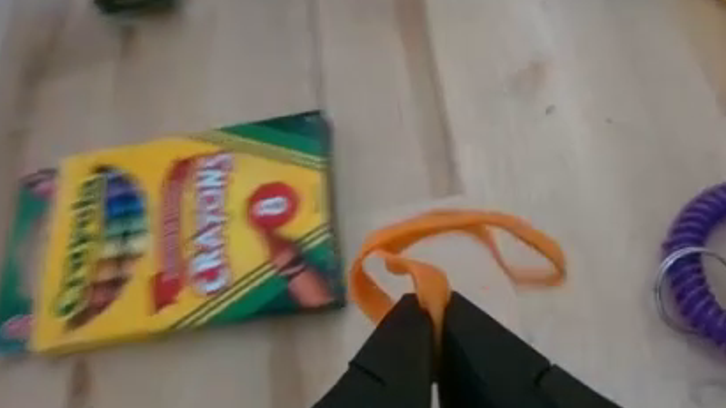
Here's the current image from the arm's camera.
Query: Quick one: depth of the spot at pixel [573, 262]? (in centimetres)
Result: 16.8
Query: Quick one: how much further out is the spot at pixel [680, 20] than the spot at pixel [205, 373]? (in centimetres)
Result: 2.9
Query: How far is the spot at pixel [55, 302] from me, looking through this camera? (in centimetres)
Result: 18.3
Query: what is distance of the spot at pixel [470, 362] to the camera
(in centimetres)
Result: 7.7
Query: Could you estimate how far the spot at pixel [426, 249] is from the camera? (in centimetres)
Result: 17.8
Query: Is the spot at pixel [555, 407] out past 10 cm from the camera?
Result: no
Query: What distance separates the spot at pixel [205, 373] from the spot at pixel [55, 302]? (in centimetres)
Result: 5.5
